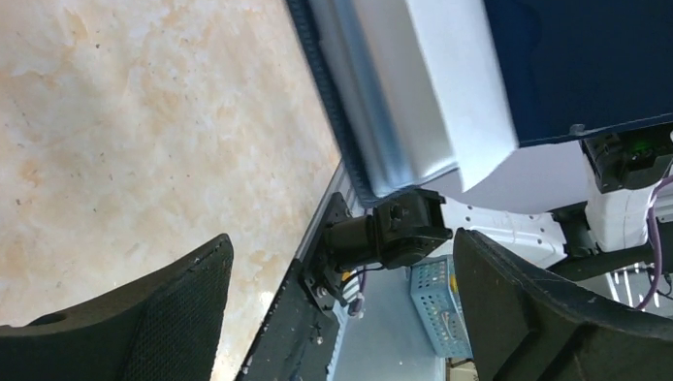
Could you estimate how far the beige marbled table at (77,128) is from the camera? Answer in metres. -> 0.26 m
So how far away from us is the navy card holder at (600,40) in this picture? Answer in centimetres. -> 16 cm
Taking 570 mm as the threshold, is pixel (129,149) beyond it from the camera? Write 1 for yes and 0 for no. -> 0
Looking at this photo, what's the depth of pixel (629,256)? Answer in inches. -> 20 in
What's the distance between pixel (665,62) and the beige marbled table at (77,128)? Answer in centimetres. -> 31 cm
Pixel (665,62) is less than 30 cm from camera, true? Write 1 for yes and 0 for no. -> 1
